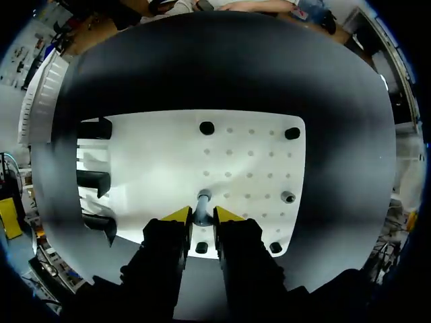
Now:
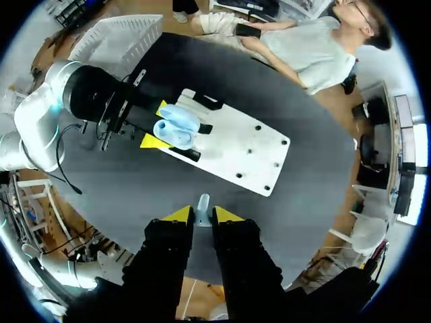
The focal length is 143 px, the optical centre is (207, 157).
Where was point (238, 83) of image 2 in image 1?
[144, 63]
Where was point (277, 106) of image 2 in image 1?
[239, 58]
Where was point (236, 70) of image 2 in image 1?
[139, 46]
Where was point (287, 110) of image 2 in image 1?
[266, 57]
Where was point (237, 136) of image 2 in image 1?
[165, 169]
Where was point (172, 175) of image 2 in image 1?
[115, 251]
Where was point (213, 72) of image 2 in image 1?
[108, 73]
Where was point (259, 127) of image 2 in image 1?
[207, 125]
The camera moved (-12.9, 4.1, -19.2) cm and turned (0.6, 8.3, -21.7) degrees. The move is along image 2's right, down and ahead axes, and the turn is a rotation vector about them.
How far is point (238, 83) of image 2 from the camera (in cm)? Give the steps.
Same point in image 1: (144, 63)
Lens distortion: too large to triangulate
Depth ≈ 32.8 cm
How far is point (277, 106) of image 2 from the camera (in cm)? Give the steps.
Same point in image 1: (239, 58)
Lens distortion: too large to triangulate
Depth ≈ 33.2 cm
